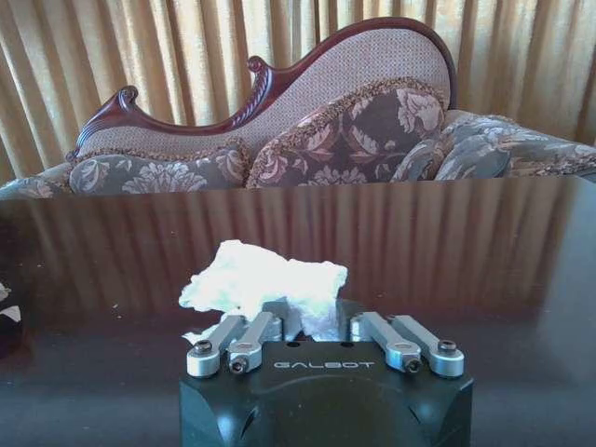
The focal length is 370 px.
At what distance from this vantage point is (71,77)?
6.711 feet

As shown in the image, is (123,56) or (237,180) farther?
(123,56)

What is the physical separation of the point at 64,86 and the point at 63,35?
26.4 centimetres

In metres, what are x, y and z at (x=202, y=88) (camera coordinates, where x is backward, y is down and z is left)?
(-2.015, -0.765, 0.507)

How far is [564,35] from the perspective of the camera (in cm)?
189.6

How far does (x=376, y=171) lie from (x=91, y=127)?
1243mm

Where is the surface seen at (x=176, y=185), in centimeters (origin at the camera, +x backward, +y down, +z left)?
(-138.0, -15.2, 44.5)

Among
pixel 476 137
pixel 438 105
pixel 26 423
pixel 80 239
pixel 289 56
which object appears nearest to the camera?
pixel 26 423

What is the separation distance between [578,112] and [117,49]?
8.401 feet

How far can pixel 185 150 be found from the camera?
4.985 ft

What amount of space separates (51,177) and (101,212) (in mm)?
1279

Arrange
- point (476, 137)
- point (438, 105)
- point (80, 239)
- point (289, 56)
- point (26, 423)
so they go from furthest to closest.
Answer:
point (289, 56)
point (438, 105)
point (476, 137)
point (80, 239)
point (26, 423)

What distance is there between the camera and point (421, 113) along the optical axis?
4.110ft

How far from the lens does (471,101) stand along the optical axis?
2028mm

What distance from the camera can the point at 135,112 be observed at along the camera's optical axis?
5.193ft

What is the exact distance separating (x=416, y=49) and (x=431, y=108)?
12.05 inches

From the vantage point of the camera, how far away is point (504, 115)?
202.6 centimetres

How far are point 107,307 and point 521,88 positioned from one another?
233.2 cm

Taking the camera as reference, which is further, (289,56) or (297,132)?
(289,56)

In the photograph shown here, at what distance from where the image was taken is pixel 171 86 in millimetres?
2029

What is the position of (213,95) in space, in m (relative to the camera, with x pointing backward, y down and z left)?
(-2.036, -0.731, 0.450)

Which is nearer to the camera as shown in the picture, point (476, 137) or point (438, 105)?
point (476, 137)

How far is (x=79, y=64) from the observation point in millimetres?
2016
